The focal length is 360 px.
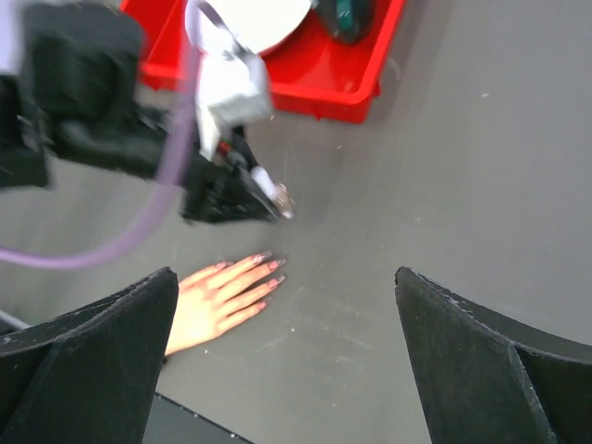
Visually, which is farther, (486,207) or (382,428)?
(486,207)

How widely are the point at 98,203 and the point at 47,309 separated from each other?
0.581 ft

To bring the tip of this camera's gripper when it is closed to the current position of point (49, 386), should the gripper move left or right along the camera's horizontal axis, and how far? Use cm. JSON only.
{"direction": "left", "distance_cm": 4.4}

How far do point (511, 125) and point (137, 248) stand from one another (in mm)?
521

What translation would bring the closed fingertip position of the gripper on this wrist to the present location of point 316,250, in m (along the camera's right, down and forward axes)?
(0.030, 0.011, 0.302)

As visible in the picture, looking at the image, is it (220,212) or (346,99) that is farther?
(346,99)

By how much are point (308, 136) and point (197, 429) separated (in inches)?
15.61

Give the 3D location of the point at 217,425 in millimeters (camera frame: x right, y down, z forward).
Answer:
(-94, 240, 431)

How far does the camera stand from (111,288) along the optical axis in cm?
52.4

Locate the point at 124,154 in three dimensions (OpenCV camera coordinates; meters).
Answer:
(-0.133, -0.055, 0.280)

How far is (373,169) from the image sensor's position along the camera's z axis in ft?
1.500

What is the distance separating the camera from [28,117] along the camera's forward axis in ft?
0.809

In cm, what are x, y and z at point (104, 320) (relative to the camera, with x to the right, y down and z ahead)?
(-4.8, 2.4, 9.1)

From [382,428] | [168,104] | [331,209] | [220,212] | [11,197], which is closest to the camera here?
[220,212]

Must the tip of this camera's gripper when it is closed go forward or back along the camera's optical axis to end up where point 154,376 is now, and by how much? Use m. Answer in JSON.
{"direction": "back", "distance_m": 0.026}

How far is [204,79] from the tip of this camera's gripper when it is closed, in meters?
0.169

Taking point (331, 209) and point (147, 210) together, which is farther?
point (147, 210)

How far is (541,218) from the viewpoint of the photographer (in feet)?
1.272

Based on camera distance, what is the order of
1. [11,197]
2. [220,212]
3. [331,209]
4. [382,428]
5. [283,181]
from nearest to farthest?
1. [220,212]
2. [382,428]
3. [331,209]
4. [283,181]
5. [11,197]

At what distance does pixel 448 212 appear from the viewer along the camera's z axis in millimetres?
418

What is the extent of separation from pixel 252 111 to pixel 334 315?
0.854 ft

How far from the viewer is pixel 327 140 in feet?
1.597

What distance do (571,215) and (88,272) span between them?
633 millimetres

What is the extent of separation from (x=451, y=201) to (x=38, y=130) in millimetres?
400

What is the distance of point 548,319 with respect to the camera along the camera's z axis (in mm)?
362

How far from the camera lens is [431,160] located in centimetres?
43.9

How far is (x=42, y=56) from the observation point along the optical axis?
21.7 cm
